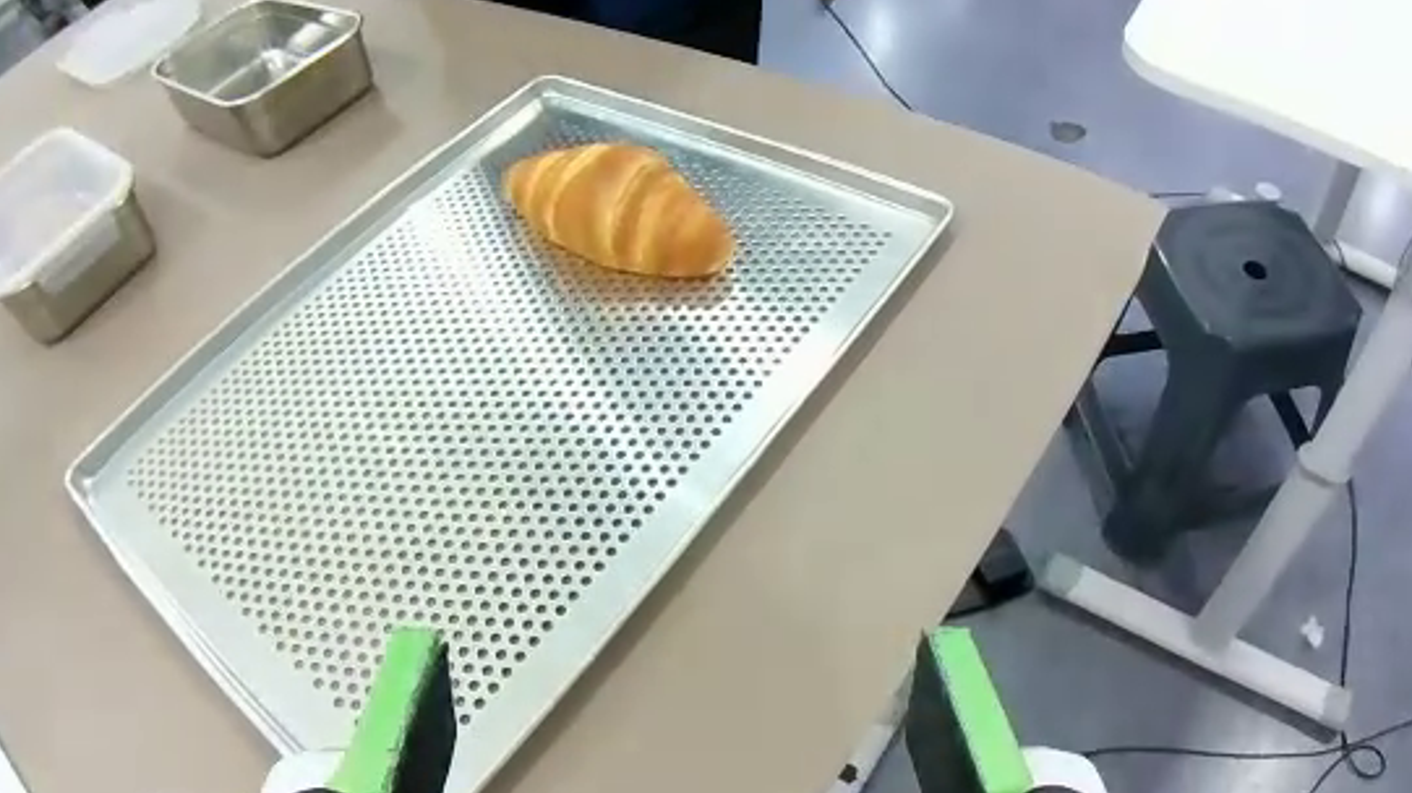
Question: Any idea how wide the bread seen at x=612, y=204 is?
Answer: around 6.7 centimeters

